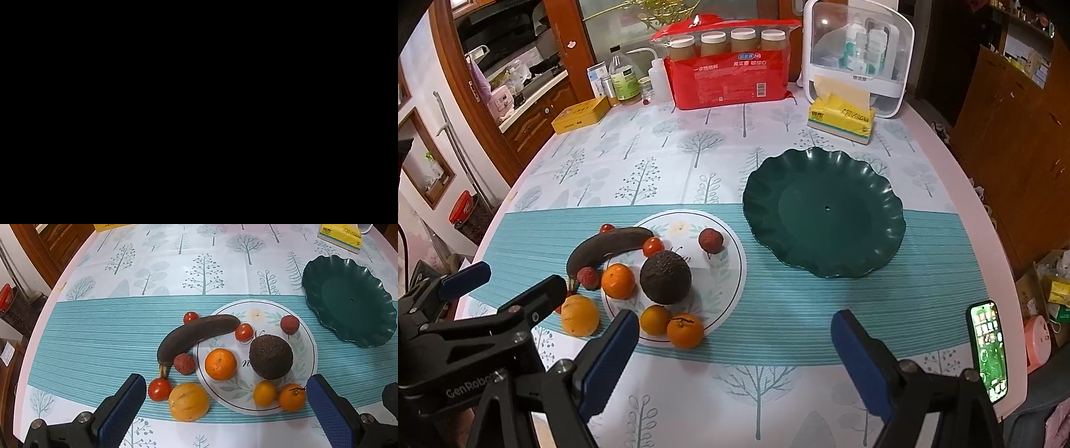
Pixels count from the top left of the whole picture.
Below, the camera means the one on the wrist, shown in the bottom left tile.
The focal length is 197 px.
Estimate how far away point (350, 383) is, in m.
0.265
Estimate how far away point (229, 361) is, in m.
0.262
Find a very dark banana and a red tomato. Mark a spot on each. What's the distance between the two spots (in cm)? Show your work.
Very dark banana: at (193, 336), depth ~ 28.8 cm
Red tomato: at (244, 332), depth ~ 29.8 cm
Difference in the image plane ~ 7.5 cm
Depth difference = 29.8 - 28.8 = 1.0 cm
Distance = sqrt(difference in the image plane**2 + depth difference**2) = sqrt(7.5**2 + 1.0**2) = 7.6 cm
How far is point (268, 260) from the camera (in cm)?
42.5
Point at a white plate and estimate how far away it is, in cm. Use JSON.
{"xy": [302, 334], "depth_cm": 31.9}
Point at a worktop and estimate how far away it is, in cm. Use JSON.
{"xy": [225, 257], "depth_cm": 42.9}
